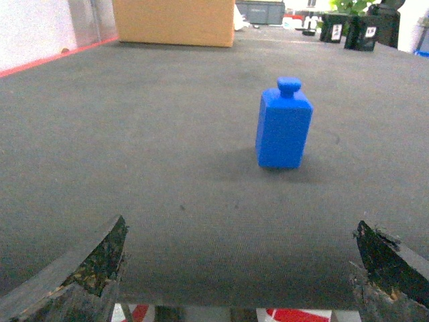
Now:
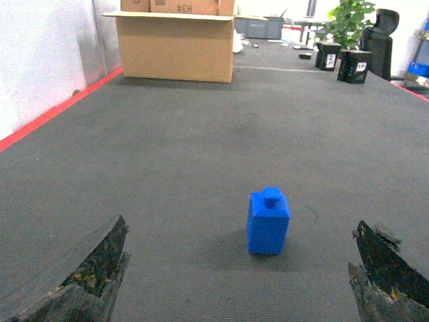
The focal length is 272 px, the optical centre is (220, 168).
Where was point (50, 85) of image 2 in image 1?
[34, 33]
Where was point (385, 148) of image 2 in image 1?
[405, 92]
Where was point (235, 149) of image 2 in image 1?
[239, 89]
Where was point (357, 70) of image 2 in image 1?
[366, 35]
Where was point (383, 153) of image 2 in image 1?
[404, 96]
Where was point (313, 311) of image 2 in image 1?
[346, 219]
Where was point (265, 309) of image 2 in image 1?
[284, 216]
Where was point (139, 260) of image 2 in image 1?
[123, 170]
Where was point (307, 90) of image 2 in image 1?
[313, 53]
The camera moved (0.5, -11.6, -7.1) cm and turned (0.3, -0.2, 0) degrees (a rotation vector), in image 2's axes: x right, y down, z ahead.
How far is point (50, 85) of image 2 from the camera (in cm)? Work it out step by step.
In image 1: (34, 33)
Lens distortion: small
With the camera's turn undone = (34, 33) rotated by (-0.3, 0.2, 0) degrees = (36, 35)
Shift in y = 35 - 85 = -50 px
Pixels from centre = 35 - 168 = -133 px
Depth = (focal length * move down - pixels from centre * move ahead) / shift = (272 * (-11.6) - (-133) * (-7.1)) / (-50) = (-3155.2 - 944.3) / (-50) = -4099.5 / (-50) = 82.0 cm
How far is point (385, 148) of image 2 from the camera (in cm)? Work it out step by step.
In image 1: (405, 92)
Lens distortion: small
With the camera's turn undone = (405, 92) rotated by (-0.3, 0.2, 0) degrees = (406, 93)
Shift in y = 93 - 148 = -55 px
Pixels from centre = 93 - 168 = -75 px
Depth = (focal length * move down - pixels from centre * move ahead) / shift = (272 * (-11.6) - (-75) * (-7.1)) / (-55) = (-3155.2 - 532.5) / (-55) = -3687.7 / (-55) = 67.0 cm
